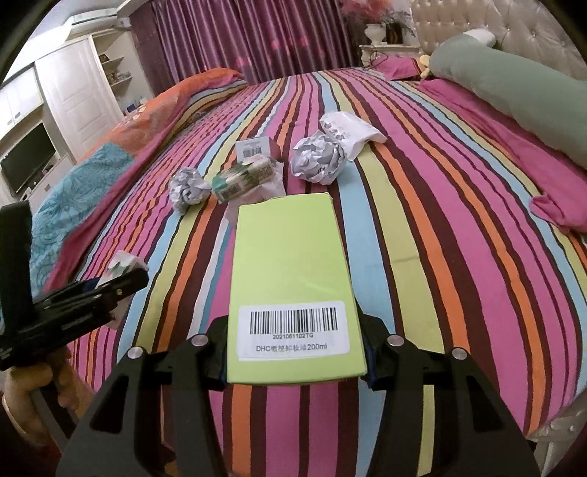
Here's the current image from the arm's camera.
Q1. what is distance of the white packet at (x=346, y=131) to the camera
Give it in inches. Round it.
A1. 12 inches.

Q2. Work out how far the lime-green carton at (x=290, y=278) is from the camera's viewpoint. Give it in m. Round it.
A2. 0.09 meters.

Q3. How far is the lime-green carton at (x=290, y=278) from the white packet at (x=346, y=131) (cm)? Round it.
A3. 29 centimeters.

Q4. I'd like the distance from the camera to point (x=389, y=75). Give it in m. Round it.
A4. 0.69 meters.

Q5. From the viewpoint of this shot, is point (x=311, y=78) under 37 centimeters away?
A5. No.

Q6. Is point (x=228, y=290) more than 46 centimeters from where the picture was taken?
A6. No.

